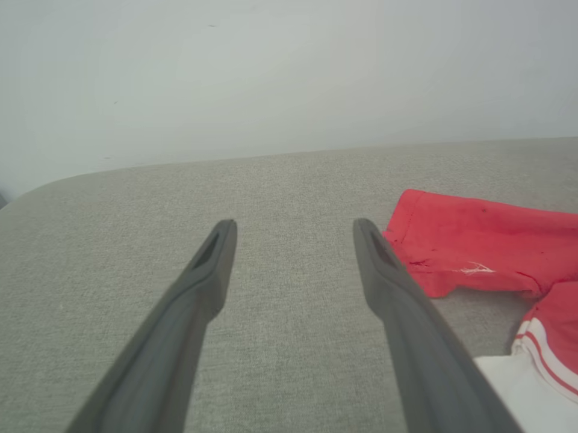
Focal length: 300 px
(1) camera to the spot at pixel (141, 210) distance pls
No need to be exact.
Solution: The distance from the camera to the spot at pixel (141, 210) is 33 cm.
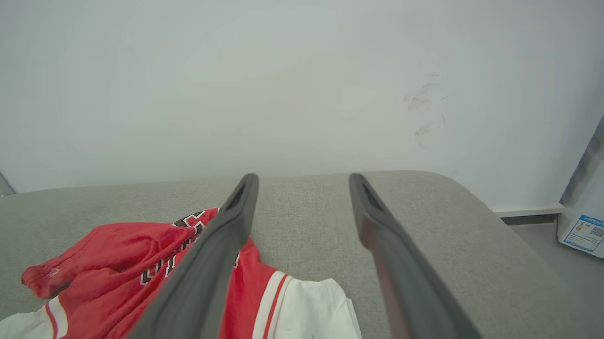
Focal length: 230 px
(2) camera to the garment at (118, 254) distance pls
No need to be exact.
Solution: The distance from the camera to the garment at (118, 254) is 26 cm.
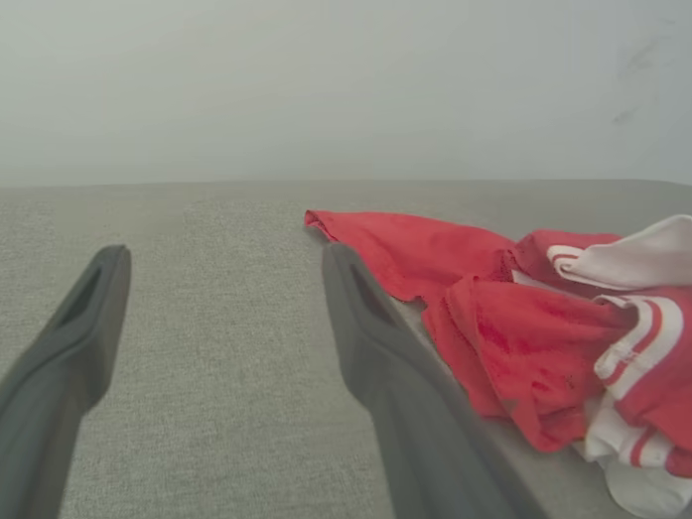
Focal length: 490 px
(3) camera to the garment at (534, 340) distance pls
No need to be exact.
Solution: The distance from the camera to the garment at (534, 340) is 26 cm.
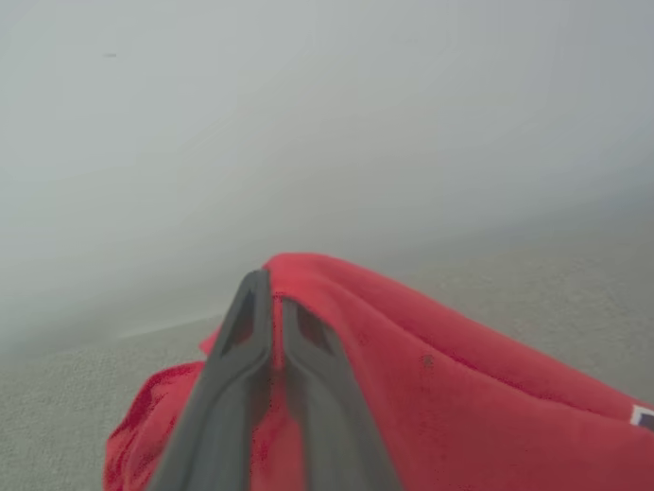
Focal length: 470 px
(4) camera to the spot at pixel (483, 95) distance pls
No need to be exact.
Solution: The distance from the camera to the spot at pixel (483, 95) is 45 cm.
